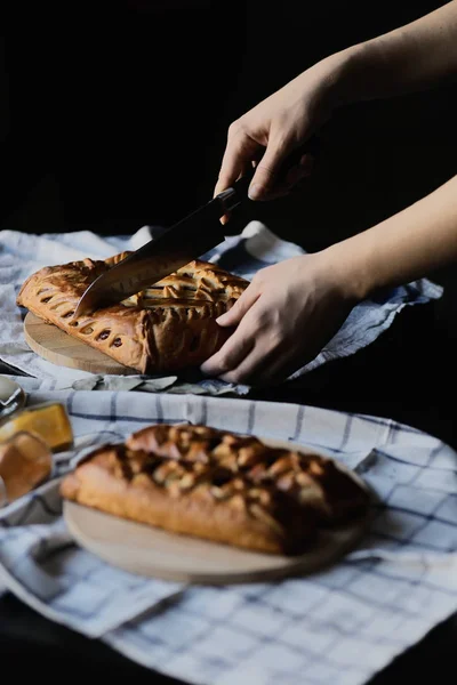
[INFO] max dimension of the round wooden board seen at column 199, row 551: 0.20 m
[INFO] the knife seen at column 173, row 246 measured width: 0.04 m
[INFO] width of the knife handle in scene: 0.03 m
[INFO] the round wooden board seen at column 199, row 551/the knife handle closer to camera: the round wooden board
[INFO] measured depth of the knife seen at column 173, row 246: 1.48 m
